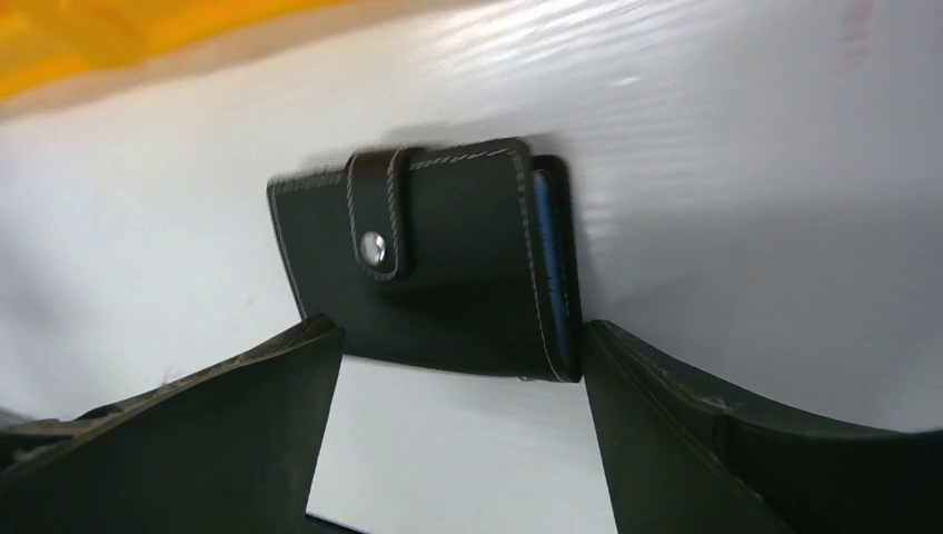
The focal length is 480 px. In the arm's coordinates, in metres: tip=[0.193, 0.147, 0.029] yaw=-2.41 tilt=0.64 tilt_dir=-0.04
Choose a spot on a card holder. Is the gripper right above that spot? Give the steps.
Card holder: pixel (424, 234)
Spot straight below the gripper: (466, 317)
Offset right in the image ≈ -0.015 m
Offset up in the image ≈ 0.025 m
Image right, in the arm's axes = (cos(yaw), sin(yaw)) = (cos(-2.41), sin(-2.41)) = (-0.744, -0.668)
Image up, in the arm's axes = (-sin(yaw), cos(yaw)) = (0.668, -0.744)
Move = offset right × image right + offset up × image up = -0.015 × (-0.744, -0.668) + 0.025 × (0.668, -0.744) = (0.028, -0.009) m
Goal = tip + move = (0.193, 0.147) + (0.028, -0.009) = (0.221, 0.138) m
Distance to move = √(0.028² + (-0.009)²) = 0.029 m
Lined up (within 0.02 m)? 0.029 ≥ 0.02, so no
